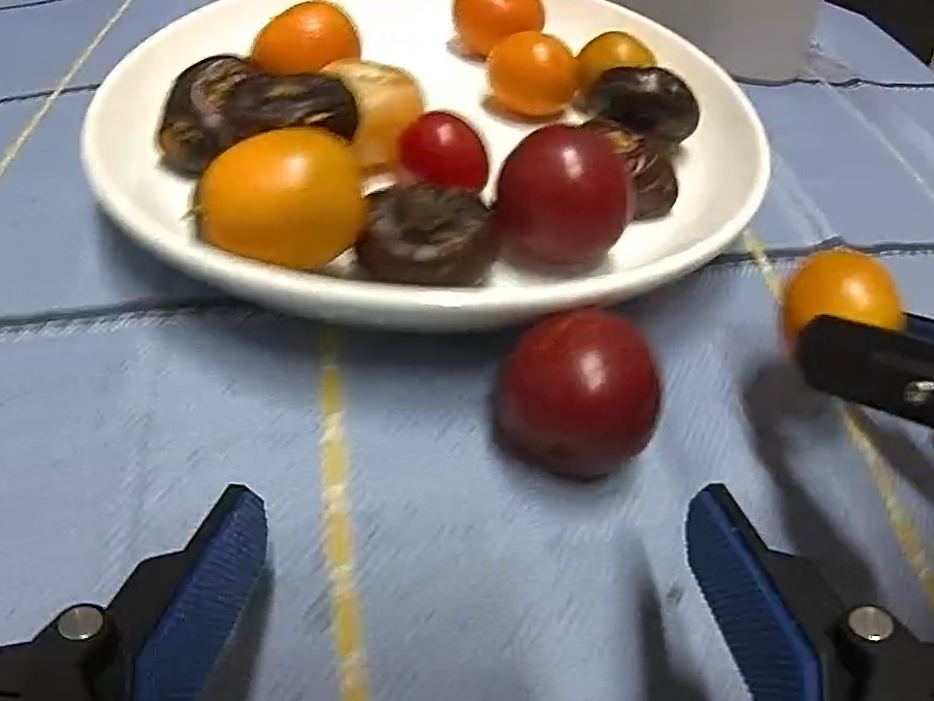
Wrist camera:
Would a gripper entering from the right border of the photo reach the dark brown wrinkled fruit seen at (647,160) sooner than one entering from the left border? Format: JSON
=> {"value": "yes"}
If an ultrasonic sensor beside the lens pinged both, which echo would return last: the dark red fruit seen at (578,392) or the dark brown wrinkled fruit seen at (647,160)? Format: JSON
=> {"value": "the dark brown wrinkled fruit"}
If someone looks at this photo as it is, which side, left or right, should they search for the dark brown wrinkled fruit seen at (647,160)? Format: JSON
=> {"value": "right"}
